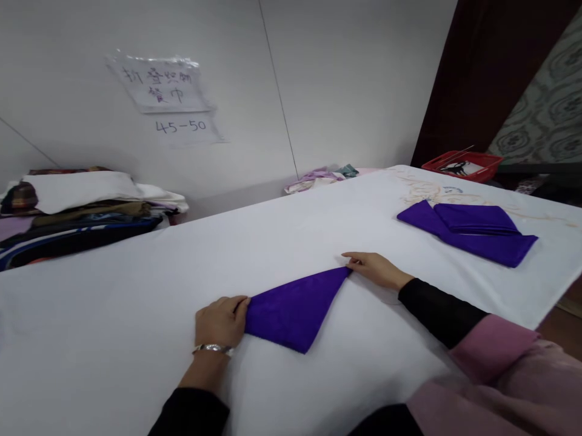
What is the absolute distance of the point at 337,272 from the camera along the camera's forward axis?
419 millimetres

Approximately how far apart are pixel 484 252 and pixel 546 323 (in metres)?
0.184

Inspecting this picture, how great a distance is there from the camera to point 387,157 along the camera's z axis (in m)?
1.604

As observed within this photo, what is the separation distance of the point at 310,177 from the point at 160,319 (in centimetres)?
121.1

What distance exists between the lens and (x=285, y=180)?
1.363 m

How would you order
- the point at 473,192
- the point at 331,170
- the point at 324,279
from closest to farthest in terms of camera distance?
the point at 324,279 < the point at 473,192 < the point at 331,170

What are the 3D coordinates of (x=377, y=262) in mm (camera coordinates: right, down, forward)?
(176, 120, 357)

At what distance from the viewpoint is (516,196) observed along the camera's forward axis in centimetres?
58.2

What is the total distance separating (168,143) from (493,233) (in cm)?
127.8

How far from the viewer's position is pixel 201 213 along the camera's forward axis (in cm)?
127.0

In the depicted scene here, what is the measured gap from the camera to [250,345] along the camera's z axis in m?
0.336

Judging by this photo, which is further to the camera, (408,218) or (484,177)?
(484,177)

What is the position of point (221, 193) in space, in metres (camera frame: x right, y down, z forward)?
(-0.410, -0.200, 1.223)

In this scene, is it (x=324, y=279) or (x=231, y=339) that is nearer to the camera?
(x=231, y=339)

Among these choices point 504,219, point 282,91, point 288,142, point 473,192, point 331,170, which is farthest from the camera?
point 331,170

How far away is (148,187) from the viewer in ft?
3.018

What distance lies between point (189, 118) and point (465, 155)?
183.2 centimetres

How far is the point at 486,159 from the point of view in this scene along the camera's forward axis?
1199mm

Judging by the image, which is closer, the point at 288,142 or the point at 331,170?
the point at 288,142

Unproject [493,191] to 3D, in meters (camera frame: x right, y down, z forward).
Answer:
(0.800, -0.139, 0.637)

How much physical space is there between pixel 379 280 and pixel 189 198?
1139 mm

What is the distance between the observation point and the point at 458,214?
1.652ft

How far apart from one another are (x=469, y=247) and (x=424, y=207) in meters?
0.222
